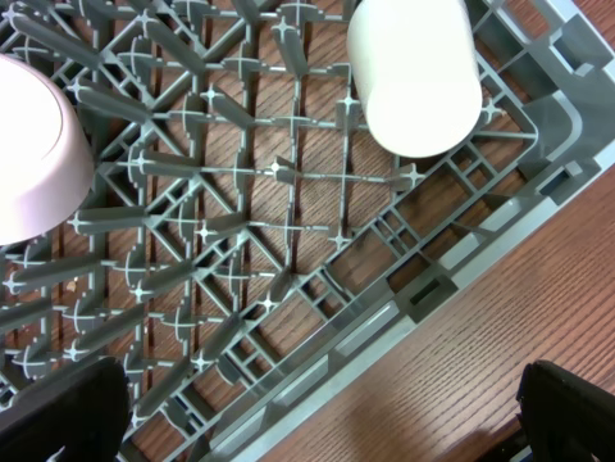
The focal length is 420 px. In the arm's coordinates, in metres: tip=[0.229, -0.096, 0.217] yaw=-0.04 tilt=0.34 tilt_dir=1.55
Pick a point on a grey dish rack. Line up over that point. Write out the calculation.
Grey dish rack: pixel (565, 107)
Where the gripper would land: (327, 249)
Gap right in the picture: about 0.141 m
Gap up in the picture: about 0.096 m
Picture right, in the arm's axes = (cos(yaw), sin(yaw)) = (cos(-0.04), sin(-0.04)) = (0.999, -0.040)
Picture up, in the arm's axes = (-sin(yaw), cos(yaw)) = (0.040, 0.999)
Move = gap right * picture right + gap up * picture up = 0.141 * (0.999, -0.040) + 0.096 * (0.040, 0.999) = (0.145, 0.090) m
Target = tip + move = (0.229, -0.096) + (0.145, 0.090) = (0.374, -0.006) m
Length of the move = sqrt(0.145^2 + 0.090^2) = 0.171 m
Lined up before moving (within 0.02 m)? 0.171 >= 0.02, so no
